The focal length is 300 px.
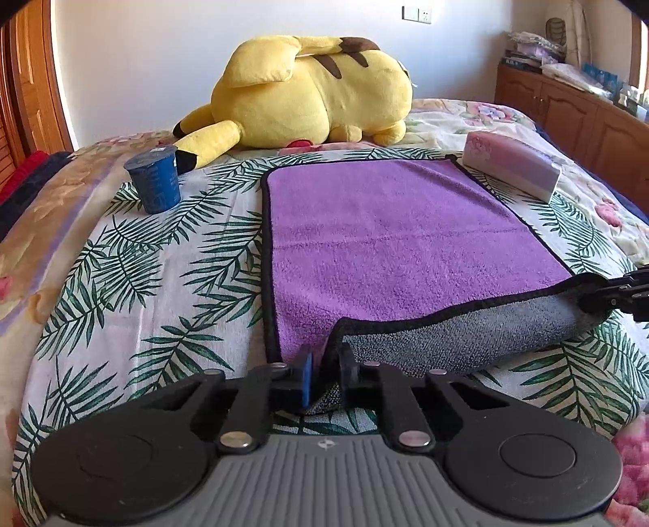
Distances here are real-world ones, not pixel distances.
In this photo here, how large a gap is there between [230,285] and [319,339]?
0.084 m

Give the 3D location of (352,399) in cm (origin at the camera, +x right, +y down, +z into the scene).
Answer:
(0.8, 4.0, 9.6)

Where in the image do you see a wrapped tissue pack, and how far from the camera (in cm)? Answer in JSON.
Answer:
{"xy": [515, 168], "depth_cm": 35.1}

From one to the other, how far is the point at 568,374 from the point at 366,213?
22.7cm

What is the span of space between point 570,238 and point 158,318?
43.8 centimetres

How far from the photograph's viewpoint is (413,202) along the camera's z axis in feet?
0.995

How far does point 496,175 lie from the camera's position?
1.244ft

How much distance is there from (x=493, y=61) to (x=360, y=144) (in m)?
1.572

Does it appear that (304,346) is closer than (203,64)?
Yes

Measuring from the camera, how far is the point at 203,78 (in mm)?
1121

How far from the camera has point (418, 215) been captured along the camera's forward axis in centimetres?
28.4

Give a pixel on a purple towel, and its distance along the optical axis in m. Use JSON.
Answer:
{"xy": [385, 227], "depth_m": 0.267}

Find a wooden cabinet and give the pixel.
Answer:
(568,110)

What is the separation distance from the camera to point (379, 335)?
0.162 m

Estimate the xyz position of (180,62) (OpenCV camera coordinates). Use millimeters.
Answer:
(-702, -1038, 1024)

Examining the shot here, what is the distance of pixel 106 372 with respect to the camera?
6.18 inches

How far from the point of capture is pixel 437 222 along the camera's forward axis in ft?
0.906

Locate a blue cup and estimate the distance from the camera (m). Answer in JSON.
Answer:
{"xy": [156, 183], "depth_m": 0.281}

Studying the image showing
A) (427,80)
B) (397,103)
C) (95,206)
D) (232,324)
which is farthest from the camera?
(427,80)

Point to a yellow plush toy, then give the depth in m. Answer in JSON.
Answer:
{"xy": [308, 89], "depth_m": 0.441}

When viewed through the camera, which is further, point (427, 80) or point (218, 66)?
point (427, 80)

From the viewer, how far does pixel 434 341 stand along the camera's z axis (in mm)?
159
